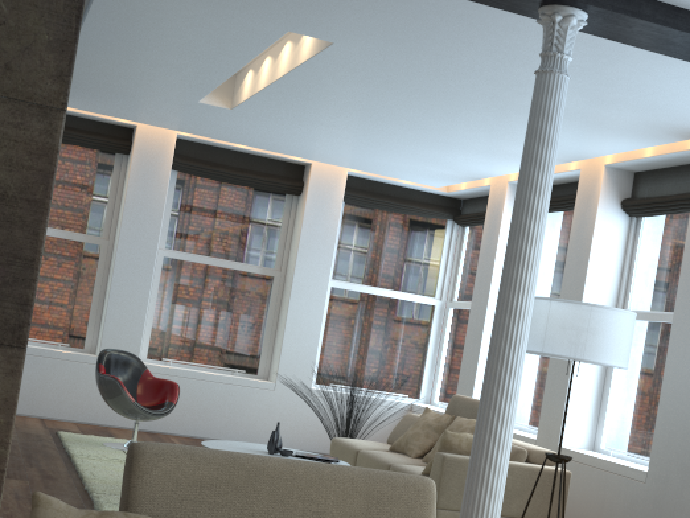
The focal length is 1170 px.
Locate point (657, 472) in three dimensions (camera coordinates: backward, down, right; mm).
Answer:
(-8000, 1482, 2174)

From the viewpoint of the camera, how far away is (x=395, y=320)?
42.4 feet

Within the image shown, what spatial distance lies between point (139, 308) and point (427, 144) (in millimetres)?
3575

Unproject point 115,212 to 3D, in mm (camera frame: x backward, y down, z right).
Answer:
(-12058, -469, -2323)

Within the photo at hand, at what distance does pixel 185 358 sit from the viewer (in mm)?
12242

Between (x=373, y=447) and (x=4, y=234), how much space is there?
5.42 metres

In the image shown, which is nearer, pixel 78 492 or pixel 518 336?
pixel 518 336

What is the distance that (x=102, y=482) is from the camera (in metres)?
7.96

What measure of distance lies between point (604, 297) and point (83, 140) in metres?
5.46

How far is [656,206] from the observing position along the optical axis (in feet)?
29.9

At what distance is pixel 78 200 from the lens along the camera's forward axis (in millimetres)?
11995

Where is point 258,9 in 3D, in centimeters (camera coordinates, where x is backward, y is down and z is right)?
(-670, -139, -48)

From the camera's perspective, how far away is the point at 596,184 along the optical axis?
31.6 feet

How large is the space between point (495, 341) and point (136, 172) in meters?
7.18

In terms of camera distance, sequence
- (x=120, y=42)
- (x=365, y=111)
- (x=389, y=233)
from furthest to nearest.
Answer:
1. (x=389, y=233)
2. (x=365, y=111)
3. (x=120, y=42)

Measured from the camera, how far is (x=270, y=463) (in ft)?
9.32

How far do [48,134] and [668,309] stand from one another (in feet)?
18.1

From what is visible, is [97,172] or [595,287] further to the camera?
[97,172]

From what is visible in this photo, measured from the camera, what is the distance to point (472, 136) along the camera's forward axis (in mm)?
9326

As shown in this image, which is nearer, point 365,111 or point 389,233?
point 365,111

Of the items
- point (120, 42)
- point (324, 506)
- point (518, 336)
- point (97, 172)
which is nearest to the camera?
point (324, 506)

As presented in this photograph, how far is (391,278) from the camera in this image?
1296 cm

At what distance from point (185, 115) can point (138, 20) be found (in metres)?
3.26
